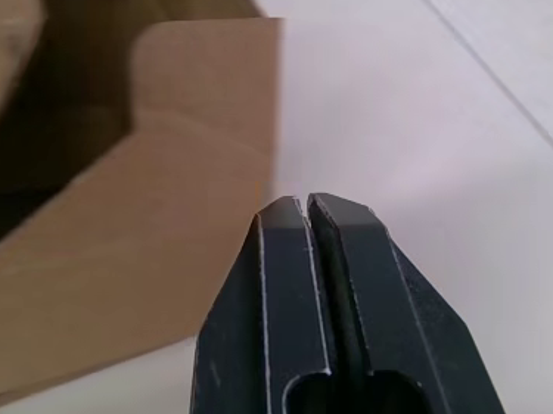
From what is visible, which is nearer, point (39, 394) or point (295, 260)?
point (295, 260)

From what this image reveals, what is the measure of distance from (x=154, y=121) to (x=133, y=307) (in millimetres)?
52

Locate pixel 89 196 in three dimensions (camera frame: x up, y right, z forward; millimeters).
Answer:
(2, -37, 112)

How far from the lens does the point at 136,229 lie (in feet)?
0.395

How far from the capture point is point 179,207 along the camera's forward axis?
122 millimetres

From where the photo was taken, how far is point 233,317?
66mm

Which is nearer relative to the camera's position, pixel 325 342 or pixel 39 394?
pixel 325 342

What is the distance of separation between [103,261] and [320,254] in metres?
0.064

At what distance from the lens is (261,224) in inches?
3.09

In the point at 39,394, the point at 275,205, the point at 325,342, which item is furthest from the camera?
the point at 39,394

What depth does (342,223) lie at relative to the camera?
0.254 ft

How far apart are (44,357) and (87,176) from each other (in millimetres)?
57

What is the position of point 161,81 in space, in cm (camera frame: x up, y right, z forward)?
(2.3, -2.2, 10.6)

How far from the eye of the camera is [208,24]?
107 millimetres

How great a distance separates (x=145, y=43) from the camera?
10.3 centimetres

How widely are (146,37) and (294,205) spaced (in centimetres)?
4.3

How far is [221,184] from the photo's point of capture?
0.406 ft

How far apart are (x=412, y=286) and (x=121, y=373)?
0.115 m

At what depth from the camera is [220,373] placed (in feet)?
0.198

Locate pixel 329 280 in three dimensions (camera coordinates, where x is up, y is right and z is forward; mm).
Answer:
(-9, 6, 72)

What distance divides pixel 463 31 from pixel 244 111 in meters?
0.227

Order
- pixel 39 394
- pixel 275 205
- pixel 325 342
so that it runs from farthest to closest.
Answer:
pixel 39 394, pixel 275 205, pixel 325 342
